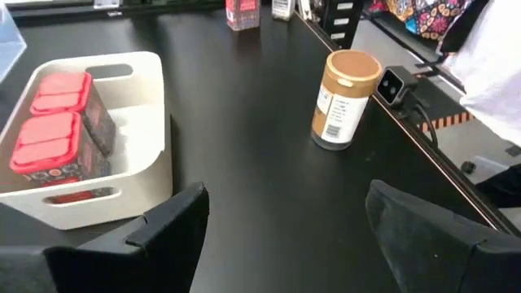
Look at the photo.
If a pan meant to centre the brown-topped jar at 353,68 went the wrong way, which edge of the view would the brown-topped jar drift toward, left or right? right
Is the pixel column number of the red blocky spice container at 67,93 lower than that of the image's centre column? yes
